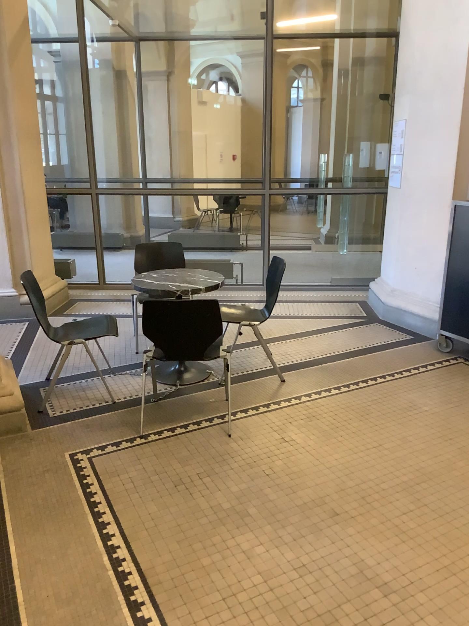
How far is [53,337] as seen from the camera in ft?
11.1

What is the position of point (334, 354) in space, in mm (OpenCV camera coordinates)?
(799, 382, 4102)

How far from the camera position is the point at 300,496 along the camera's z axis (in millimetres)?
2414

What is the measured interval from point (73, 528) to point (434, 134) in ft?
12.9

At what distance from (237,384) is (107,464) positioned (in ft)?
3.89

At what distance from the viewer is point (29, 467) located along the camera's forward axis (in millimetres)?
2643

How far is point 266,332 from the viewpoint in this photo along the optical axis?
4.60m

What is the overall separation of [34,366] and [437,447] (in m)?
2.79

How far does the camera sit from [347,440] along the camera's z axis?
2889 millimetres

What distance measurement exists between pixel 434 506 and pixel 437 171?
297 centimetres

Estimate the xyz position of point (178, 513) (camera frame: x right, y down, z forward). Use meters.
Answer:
(-0.24, 0.92, 2.30)

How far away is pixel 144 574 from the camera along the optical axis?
1976 millimetres

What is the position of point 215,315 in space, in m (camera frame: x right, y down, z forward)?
(-0.10, 0.05, 2.84)

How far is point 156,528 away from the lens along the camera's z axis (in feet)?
7.25

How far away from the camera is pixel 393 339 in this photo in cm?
442

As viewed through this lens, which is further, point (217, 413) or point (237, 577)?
point (217, 413)

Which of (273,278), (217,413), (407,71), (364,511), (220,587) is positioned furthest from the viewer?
(407,71)

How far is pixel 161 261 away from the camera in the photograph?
4430 mm

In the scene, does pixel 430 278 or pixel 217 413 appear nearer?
pixel 217 413

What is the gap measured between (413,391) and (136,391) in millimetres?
1851

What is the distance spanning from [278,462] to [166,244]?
242 cm

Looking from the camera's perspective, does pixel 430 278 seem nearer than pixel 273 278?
No

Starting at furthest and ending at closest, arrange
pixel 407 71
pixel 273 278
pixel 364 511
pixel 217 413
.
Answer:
pixel 407 71 → pixel 273 278 → pixel 217 413 → pixel 364 511
